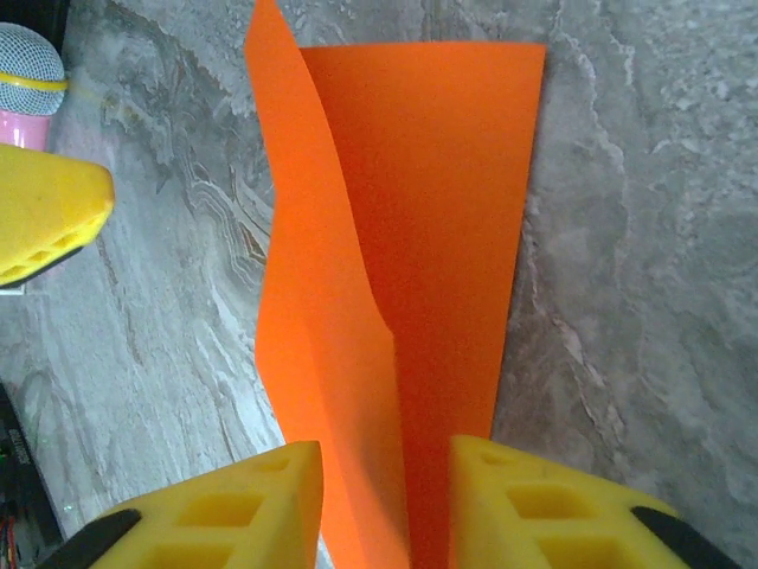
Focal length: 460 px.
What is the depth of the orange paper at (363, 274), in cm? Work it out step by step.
Real span: about 15.0 cm
Edge pixels: (327, 544), (395, 45)
Apparent span = sqrt((395 - 327)^2 + (544 - 45)^2) = 504 px
Distance from the camera = focal length * real span / apparent span = 460 * 15.0 / 504 = 13.7 cm
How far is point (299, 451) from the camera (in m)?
0.083
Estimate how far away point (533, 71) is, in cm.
10.6
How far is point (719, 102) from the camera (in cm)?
8.5
